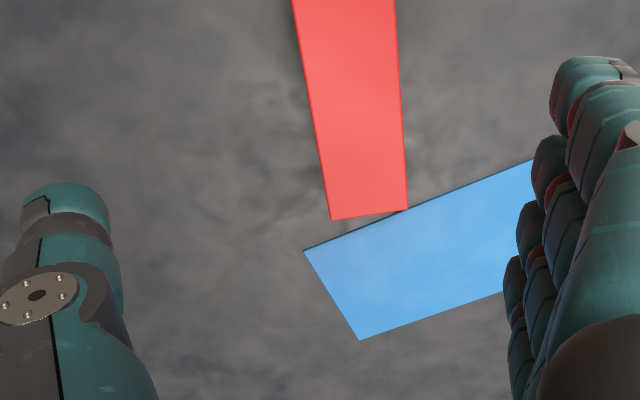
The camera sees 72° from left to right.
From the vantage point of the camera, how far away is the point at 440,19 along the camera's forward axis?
274 mm

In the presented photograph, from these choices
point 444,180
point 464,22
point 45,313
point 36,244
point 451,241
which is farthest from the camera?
point 451,241

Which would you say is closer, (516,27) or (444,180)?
(516,27)

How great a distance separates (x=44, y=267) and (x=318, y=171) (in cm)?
22.3

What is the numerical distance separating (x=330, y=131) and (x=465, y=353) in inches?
11.39

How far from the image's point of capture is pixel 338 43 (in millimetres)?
246

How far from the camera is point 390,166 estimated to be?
0.287 m

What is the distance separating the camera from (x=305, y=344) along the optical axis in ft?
1.389

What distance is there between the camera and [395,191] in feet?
0.975

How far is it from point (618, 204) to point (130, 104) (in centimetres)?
29.3

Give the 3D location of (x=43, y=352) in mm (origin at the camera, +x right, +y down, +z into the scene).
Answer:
(-58, 32, 94)

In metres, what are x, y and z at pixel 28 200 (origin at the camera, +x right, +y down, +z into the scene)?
(-0.105, 0.000, 0.160)

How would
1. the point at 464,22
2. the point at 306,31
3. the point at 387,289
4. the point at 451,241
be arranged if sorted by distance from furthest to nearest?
the point at 387,289, the point at 451,241, the point at 464,22, the point at 306,31

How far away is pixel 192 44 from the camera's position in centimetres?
27.7

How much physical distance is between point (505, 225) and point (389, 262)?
97 millimetres

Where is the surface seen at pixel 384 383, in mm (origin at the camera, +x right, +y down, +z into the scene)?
(67, 190, 458)

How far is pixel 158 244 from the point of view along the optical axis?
1.170 feet

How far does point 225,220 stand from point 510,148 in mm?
221

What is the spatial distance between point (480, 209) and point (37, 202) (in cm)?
29.4

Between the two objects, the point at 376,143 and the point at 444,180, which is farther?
the point at 444,180

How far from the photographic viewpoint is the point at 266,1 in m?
0.266

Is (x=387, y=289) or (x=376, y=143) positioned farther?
(x=387, y=289)

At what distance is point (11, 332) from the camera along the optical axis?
0.099 metres
